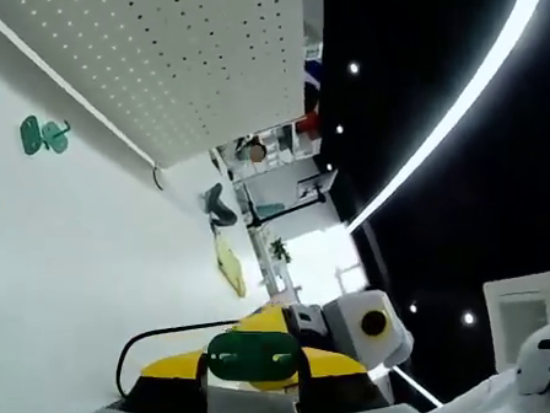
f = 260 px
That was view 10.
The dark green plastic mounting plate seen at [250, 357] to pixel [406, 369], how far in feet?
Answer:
The Euclidean distance from the dark green plastic mounting plate seen at [250, 357] to pixel [406, 369] measures 20.2 feet.
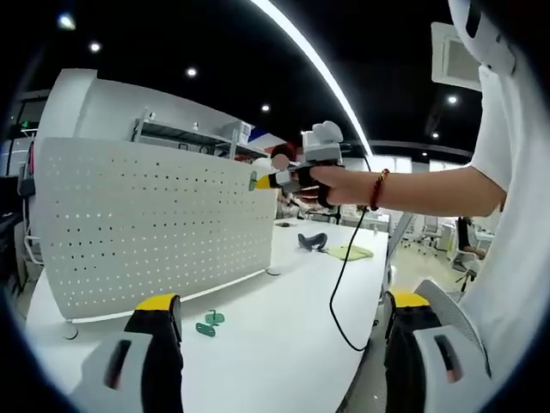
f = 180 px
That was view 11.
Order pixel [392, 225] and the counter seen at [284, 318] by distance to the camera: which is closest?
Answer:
For pixel [392, 225] versus the counter seen at [284, 318], closer to the camera is the counter seen at [284, 318].
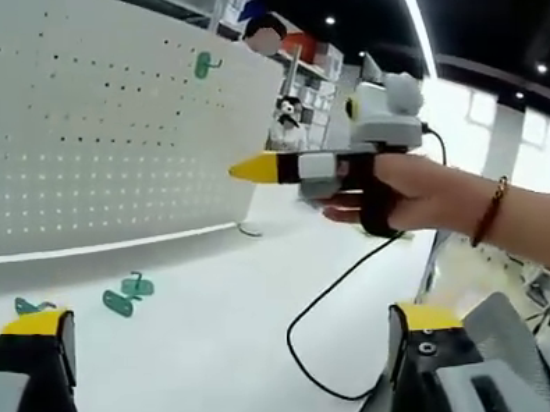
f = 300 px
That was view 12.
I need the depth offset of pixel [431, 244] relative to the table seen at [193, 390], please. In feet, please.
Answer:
Relative to the table seen at [193, 390], pixel [431, 244] is further back by 2.3 feet.
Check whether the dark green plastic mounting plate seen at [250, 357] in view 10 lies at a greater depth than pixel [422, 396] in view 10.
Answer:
no
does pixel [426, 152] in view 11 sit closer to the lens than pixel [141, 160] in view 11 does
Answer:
no
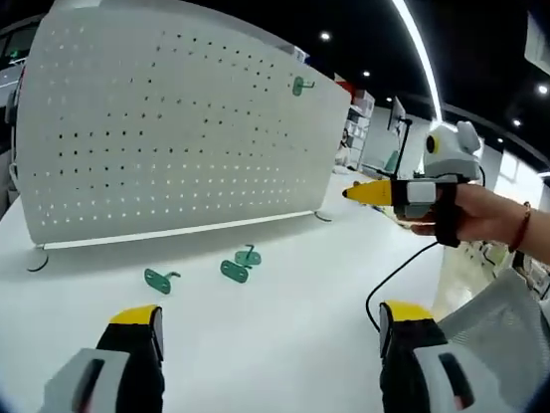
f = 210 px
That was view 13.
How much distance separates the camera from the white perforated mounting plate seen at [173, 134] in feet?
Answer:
Measured from the camera, the white perforated mounting plate seen at [173, 134] is 0.9 feet away.
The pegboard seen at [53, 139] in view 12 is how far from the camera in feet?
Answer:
The pegboard seen at [53, 139] in view 12 lies at roughly 0.9 feet from the camera.
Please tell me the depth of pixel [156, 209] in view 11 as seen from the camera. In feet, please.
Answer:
Relative to the camera, pixel [156, 209] in view 11 sits at a depth of 1.1 feet.
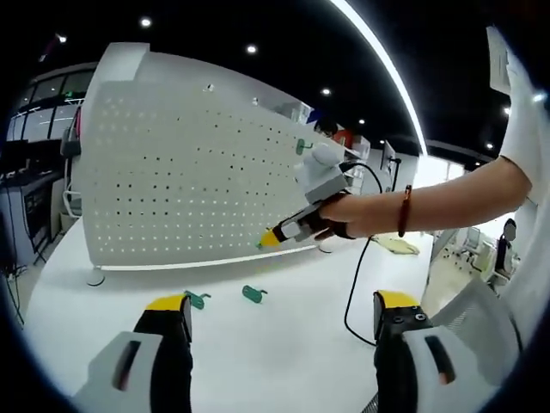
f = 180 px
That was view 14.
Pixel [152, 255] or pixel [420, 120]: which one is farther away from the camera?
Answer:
From the camera's viewpoint, the farther of pixel [152, 255] and pixel [420, 120] is pixel [420, 120].
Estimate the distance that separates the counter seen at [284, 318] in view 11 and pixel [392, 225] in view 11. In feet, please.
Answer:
The straight-line distance between the counter seen at [284, 318] in view 11 and pixel [392, 225] in view 11 is 18.4 feet.
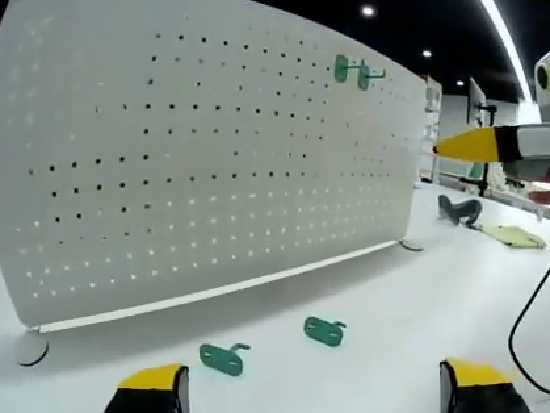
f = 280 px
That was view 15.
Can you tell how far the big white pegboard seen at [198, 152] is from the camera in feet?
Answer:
The big white pegboard seen at [198, 152] lies at roughly 1.0 feet from the camera.
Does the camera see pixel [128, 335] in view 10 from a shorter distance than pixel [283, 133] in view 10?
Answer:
yes
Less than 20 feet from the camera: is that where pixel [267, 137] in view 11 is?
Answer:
yes
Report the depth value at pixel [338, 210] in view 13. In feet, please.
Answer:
The distance from the camera to pixel [338, 210] in view 13 is 2.4 feet.
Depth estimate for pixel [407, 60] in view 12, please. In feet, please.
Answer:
Looking through the camera, pixel [407, 60] in view 12 is about 15.6 feet away.
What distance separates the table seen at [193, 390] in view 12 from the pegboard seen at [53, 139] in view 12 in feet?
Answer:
Taking depth into account, the table seen at [193, 390] in view 12 and the pegboard seen at [53, 139] in view 12 are 1.1 feet apart.
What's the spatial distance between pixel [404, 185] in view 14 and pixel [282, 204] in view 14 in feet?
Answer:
The actual distance between pixel [404, 185] in view 14 and pixel [282, 204] in view 14 is close to 18.7 feet.
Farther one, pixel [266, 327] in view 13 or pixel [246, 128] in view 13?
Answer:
Checking pixel [266, 327] in view 13 against pixel [246, 128] in view 13, the farther from the camera turns out to be pixel [246, 128] in view 13.
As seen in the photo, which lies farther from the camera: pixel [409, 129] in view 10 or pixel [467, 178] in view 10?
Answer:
Looking at pixel [409, 129] in view 10 and pixel [467, 178] in view 10, the one further back is pixel [409, 129] in view 10.
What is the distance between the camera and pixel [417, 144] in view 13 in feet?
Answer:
The depth at pixel [417, 144] in view 13 is 14.6 feet.
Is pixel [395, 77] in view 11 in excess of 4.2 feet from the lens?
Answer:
yes
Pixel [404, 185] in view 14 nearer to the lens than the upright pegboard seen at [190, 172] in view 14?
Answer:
no
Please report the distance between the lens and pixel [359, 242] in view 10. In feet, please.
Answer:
From the look of it, pixel [359, 242] in view 10 is 18.8 feet from the camera.
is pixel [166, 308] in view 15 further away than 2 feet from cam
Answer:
no
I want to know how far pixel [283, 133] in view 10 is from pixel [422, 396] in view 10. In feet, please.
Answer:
In the real scene, pixel [283, 133] in view 10 and pixel [422, 396] in view 10 are separated by 19.8 feet, point to point.
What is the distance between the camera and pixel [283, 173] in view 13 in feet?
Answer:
From the look of it, pixel [283, 173] in view 13 is 1.6 feet from the camera.
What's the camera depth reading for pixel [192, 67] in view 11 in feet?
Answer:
The z-distance from the camera to pixel [192, 67] in view 11 is 6.2 feet.
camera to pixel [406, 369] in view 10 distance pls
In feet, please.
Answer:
The depth at pixel [406, 369] in view 10 is 14.2 feet.
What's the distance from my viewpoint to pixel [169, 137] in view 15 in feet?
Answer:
The range from the camera to pixel [169, 137] in view 15 is 0.9 feet.
